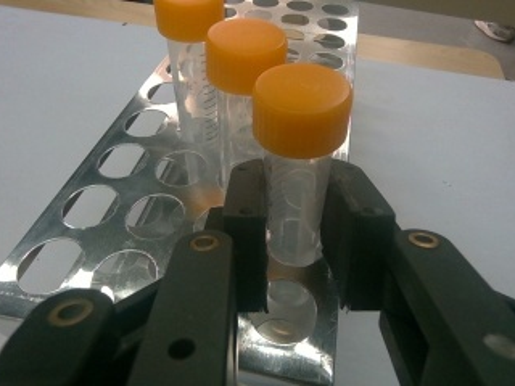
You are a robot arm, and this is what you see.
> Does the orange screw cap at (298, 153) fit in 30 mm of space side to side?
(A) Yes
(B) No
A
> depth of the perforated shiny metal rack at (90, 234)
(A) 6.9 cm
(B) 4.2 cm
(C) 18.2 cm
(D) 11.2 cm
D
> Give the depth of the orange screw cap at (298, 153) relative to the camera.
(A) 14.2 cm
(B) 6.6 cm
B
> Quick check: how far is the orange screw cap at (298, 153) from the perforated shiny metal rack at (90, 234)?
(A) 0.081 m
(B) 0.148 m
A
